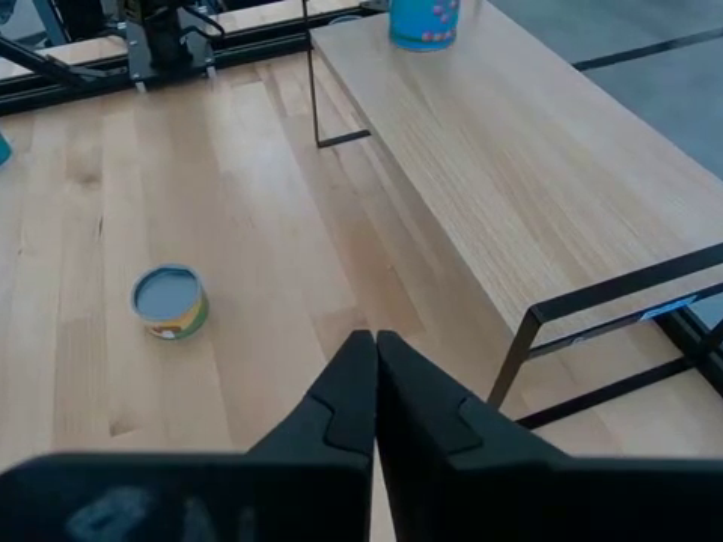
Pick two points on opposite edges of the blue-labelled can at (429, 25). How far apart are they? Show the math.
True size ≈ 6.4 cm
Edge pixels: (389, 25), (457, 25)
Size in the image = 457 - 389 = 68 px
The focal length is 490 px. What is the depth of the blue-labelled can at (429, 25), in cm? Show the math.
Depth = focal length × true size / size in the image = 490 × 6.4 / 68 = 46.1 cm
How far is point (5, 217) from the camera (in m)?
0.573
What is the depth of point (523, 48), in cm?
45.5
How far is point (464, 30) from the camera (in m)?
0.483
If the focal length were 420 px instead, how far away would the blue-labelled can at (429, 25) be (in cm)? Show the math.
Depth = focal length × true size / size in the image = 420 × 6.4 / 68 = 39.5 cm
